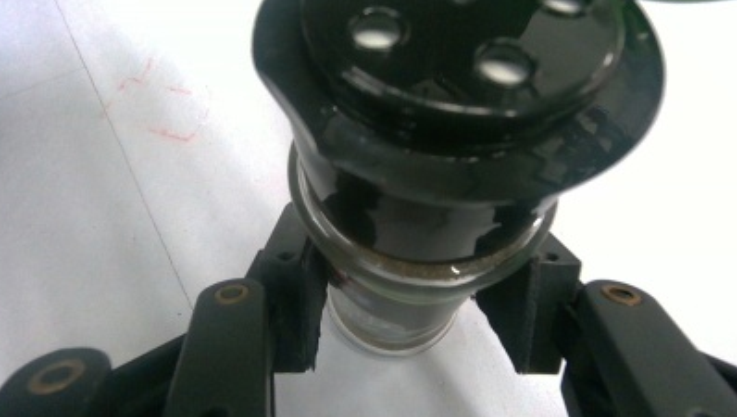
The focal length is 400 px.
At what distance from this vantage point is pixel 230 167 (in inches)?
6.02

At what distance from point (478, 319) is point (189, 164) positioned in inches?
4.67

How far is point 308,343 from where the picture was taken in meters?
0.072

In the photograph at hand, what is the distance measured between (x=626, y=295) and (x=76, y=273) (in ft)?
0.508

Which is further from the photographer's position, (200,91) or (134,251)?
(200,91)

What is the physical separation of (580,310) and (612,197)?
0.353 feet

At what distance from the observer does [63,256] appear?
0.135 m

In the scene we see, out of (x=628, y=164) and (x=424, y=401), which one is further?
(x=628, y=164)

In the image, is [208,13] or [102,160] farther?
[208,13]

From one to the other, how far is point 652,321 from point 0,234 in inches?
7.37

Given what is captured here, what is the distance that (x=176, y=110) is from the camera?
165 mm

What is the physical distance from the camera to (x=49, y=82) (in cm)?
17.0

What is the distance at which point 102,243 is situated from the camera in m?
0.138

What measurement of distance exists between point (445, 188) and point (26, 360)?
0.484ft

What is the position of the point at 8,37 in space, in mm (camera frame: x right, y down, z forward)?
(-166, -79, 182)

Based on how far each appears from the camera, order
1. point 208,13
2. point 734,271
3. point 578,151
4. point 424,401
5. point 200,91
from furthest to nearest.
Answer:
point 208,13 → point 200,91 → point 734,271 → point 424,401 → point 578,151

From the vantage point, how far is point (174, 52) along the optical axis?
0.590 feet

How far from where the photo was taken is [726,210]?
15.0cm

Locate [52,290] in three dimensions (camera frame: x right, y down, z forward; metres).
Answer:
(-0.104, 0.027, 0.130)

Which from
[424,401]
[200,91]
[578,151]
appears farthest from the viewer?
[200,91]

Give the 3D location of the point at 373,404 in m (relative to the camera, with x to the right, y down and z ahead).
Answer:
(0.001, 0.057, 0.117)

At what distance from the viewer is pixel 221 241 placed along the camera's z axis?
0.139 m
